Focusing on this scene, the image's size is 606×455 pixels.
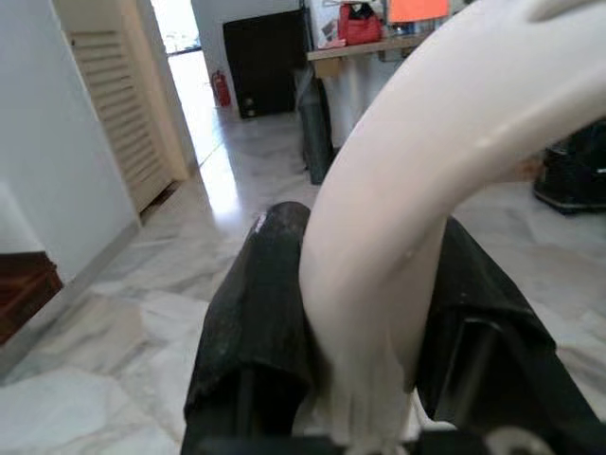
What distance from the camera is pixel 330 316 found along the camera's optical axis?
5.8cm

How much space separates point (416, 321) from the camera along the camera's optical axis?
0.061 m

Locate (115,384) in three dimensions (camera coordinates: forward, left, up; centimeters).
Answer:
(110.3, 55.3, -47.3)

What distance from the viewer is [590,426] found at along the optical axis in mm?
66

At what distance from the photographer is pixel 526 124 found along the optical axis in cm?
5.7

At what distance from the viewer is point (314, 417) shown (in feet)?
0.211

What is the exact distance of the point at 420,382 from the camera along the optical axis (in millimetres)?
71

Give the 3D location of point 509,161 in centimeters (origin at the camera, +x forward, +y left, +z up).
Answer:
(6.2, -3.3, 1.0)

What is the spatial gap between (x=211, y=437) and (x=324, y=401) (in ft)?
0.066

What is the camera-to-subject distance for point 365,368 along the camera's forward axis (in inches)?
2.47

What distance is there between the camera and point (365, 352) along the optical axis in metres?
0.060

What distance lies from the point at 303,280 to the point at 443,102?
0.120ft

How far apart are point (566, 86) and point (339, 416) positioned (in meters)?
0.064

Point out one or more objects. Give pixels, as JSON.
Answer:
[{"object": "curved white handle", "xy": [426, 160]}]
